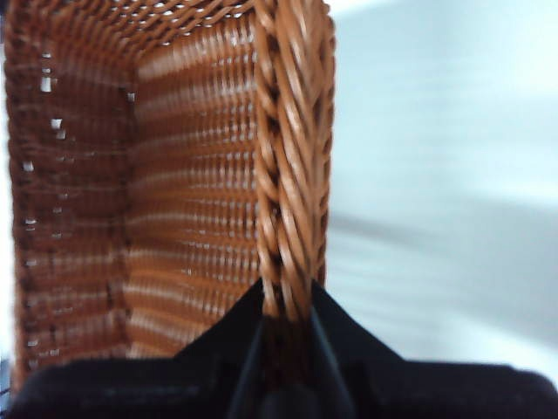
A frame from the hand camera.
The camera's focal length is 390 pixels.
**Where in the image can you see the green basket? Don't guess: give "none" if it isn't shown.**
none

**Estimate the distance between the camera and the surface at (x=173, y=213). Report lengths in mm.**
approx. 215 millimeters

